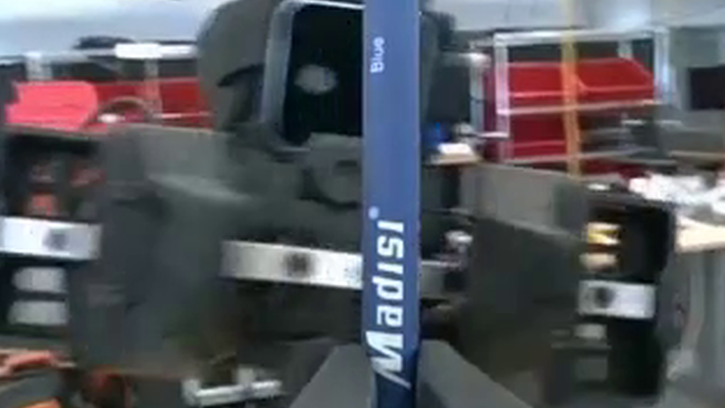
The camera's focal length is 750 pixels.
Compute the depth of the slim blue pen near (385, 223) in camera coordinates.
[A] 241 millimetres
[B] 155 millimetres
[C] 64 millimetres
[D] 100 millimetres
D

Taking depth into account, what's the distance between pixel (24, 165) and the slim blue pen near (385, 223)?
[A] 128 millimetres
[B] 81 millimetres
A

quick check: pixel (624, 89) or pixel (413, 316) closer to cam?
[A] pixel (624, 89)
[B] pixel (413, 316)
B

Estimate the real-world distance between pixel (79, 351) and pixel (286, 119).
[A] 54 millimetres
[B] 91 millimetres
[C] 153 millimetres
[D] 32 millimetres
B

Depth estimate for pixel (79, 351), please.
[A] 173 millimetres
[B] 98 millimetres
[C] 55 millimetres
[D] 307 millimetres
A

